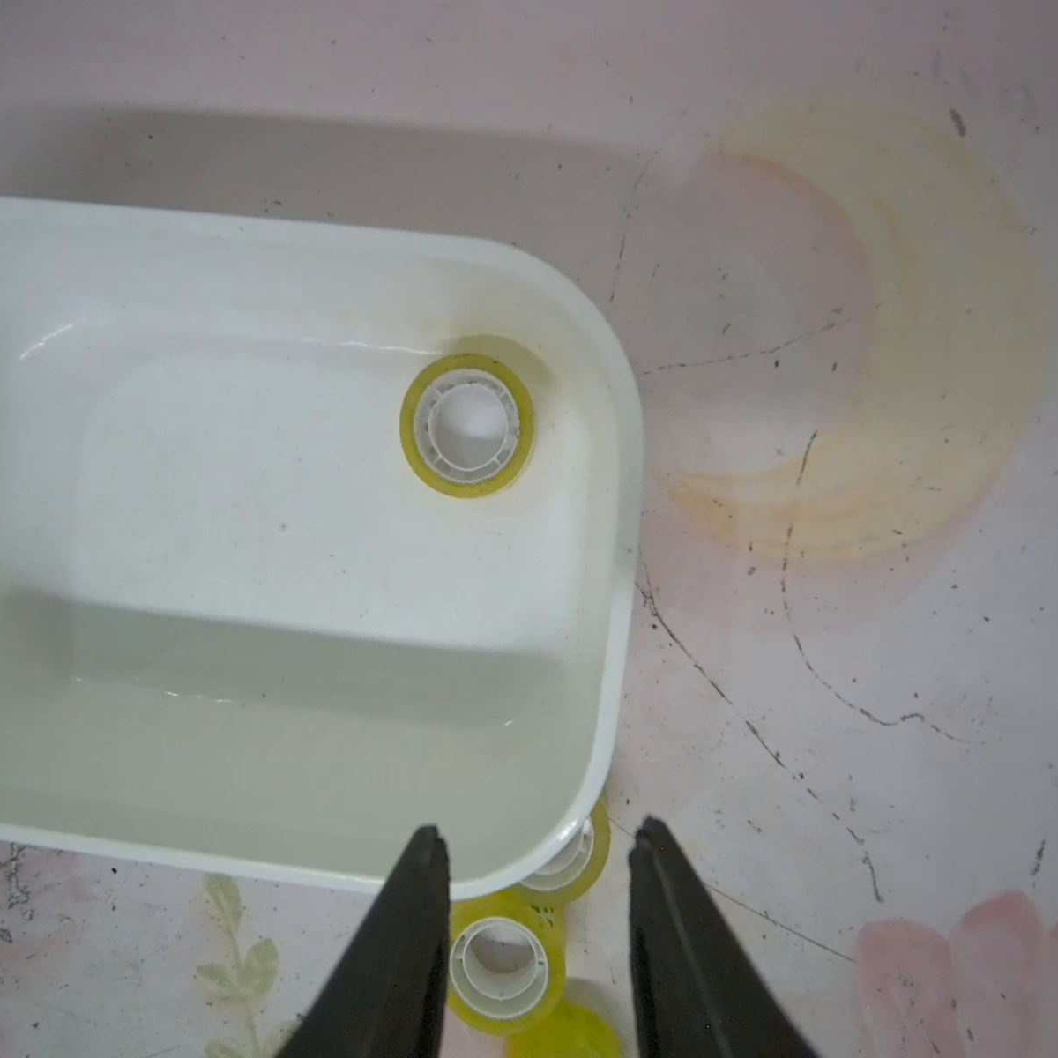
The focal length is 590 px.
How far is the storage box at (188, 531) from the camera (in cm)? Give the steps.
Physical size ≈ 16.6 cm
Opposite edges: (159, 864), (217, 214)
Apparent size = √((217 − 159)² + (864 − 214)²) = 653 px
Depth = focal length × physical size / apparent size = 590 × 16.6 / 653 = 15.0 cm
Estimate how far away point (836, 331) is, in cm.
21.1
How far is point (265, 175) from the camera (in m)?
0.219
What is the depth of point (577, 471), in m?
0.217
